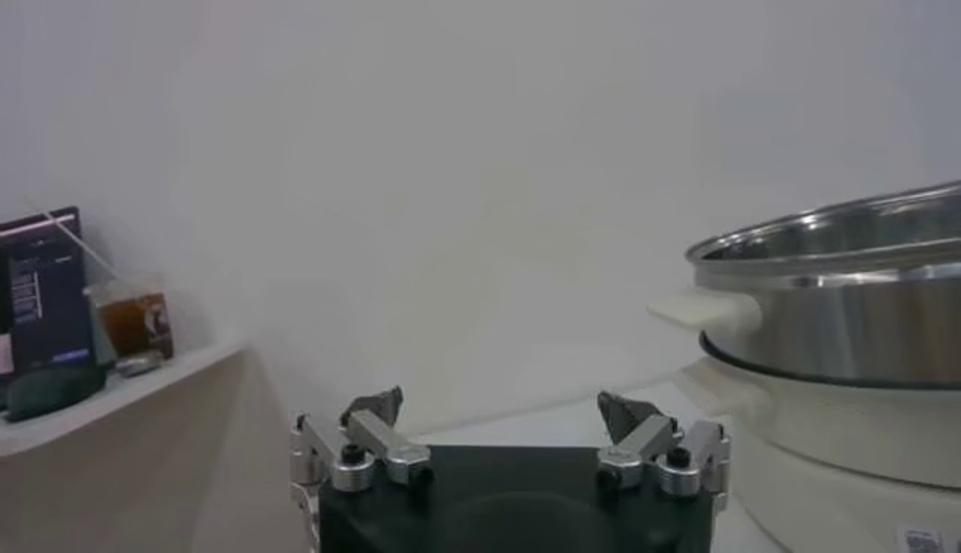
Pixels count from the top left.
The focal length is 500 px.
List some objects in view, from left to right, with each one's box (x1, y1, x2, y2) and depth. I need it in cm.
1. brown cup: [86, 276, 174, 359], 67.4 cm
2. small silver object: [114, 350, 164, 377], 60.5 cm
3. white electric cooker: [649, 183, 961, 553], 26.9 cm
4. stainless steel steamer pot: [652, 182, 961, 389], 25.3 cm

